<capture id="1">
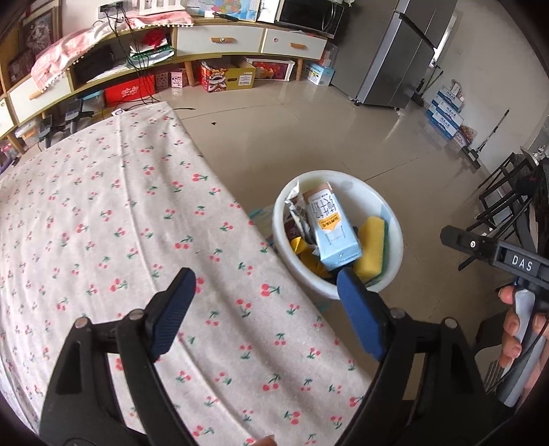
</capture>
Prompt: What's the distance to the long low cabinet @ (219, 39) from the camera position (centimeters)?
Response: Approx. 76.5 cm.

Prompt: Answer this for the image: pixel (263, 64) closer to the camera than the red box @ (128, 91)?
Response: Nope.

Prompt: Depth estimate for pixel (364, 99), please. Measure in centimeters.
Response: Approx. 118.9 cm.

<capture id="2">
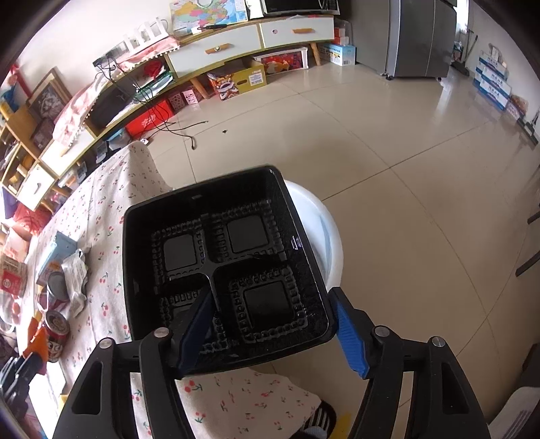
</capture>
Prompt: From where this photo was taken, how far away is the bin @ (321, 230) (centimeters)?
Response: Approx. 20.5 cm.

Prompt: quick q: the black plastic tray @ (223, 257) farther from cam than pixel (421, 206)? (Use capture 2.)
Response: Nope.

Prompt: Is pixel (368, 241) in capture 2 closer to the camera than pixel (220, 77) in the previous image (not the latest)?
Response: Yep.

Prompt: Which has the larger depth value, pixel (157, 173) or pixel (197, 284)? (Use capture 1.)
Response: Pixel (157, 173).

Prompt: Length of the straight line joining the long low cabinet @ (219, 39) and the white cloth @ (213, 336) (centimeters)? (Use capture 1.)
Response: Approx. 117.4 cm.

